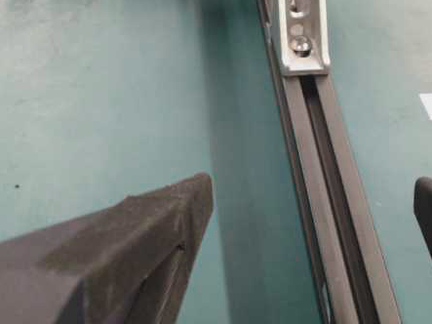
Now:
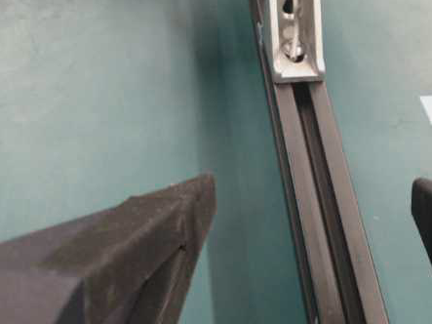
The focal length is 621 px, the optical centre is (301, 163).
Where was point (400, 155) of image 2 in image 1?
[401, 148]
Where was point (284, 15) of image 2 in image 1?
[291, 13]
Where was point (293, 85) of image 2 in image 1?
[300, 78]
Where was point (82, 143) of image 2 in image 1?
[101, 136]
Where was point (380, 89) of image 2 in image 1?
[382, 87]
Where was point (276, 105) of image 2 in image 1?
[285, 97]
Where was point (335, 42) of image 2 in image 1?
[339, 44]
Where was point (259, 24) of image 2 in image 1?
[268, 24]
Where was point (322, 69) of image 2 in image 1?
[327, 63]
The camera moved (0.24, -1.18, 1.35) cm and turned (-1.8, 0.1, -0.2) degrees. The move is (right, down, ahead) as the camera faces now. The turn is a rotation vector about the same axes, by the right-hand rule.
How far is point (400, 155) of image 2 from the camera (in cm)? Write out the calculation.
Same point in image 1: (401, 148)
Lens distortion: small
With the camera's turn undone = (401, 148) rotated by (1.8, -0.1, 0.2) degrees = (400, 129)
Shift in y = 129 − 155 = -26 px
Pixels from centre = 129 − 163 = -34 px
Depth = (focal length × move down − pixels from centre × move ahead) / shift = (621 × (-1.18) − (-34) × 1.35) / (-26) = (-732.78 − (-45.9)) / (-26) = -686.88 / (-26) = 26.4 cm
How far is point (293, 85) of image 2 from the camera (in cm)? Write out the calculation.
Same point in image 1: (300, 78)
Lens distortion: small
With the camera's turn undone = (300, 78) rotated by (1.8, -0.1, 0.2) degrees = (299, 58)
Shift in y = 58 − 85 = -27 px
Pixels from centre = 58 − 163 = -105 px
Depth = (focal length × move down − pixels from centre × move ahead) / shift = (621 × (-1.18) − (-105) × 1.35) / (-27) = (-732.78 − (-141.75)) / (-27) = -591.03 / (-27) = 21.9 cm
